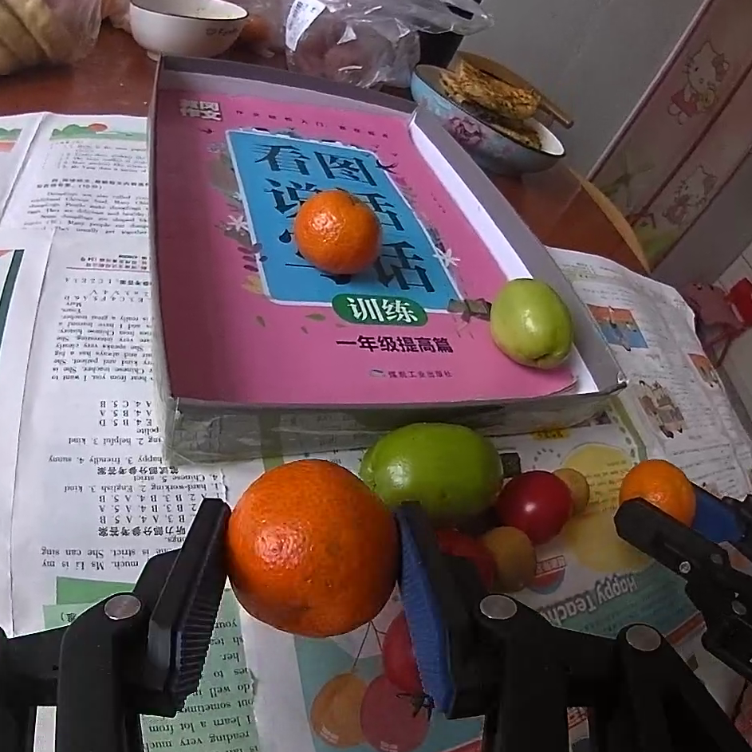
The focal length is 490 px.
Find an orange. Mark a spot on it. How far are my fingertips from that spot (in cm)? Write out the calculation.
Where the fingertips would meet: pixel (315, 514), depth ≈ 13.1 cm
Orange: pixel (311, 547), depth ≈ 9.8 cm
Forward = object depth - fingertip depth = 9.8 - 13.1 = -3.3 cm
Right of the fingertips ≈ -0.1 cm
Down from the fingertips ≈ -0.1 cm
Distance = sqrt(forward^2 + right^2 + down^2) = sqrt((-3.3)^2 + (-0.1)^2 + (-0.1)^2) = 3.3 cm
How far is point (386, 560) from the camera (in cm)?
10.4
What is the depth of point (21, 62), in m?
0.286
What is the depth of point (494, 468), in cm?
16.4
